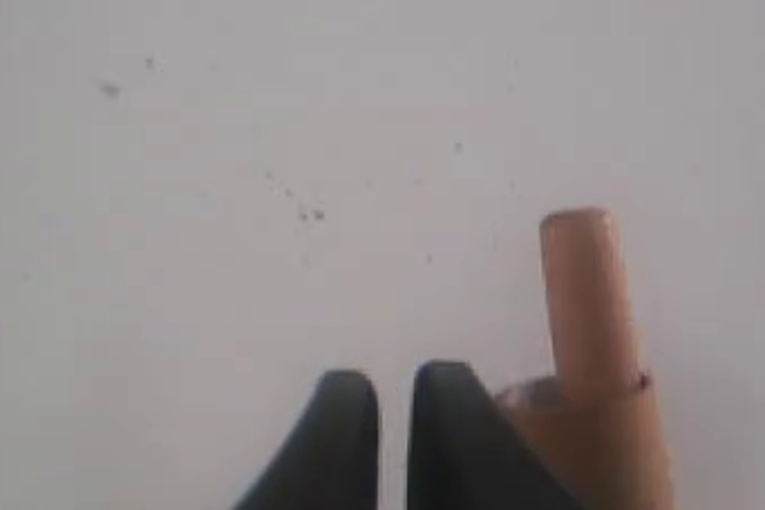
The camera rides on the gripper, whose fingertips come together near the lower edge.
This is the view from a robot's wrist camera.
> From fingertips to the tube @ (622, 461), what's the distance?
Something like 8.2 in.
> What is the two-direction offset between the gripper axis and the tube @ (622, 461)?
Shift 2.5 in to the right and 4.3 in down.
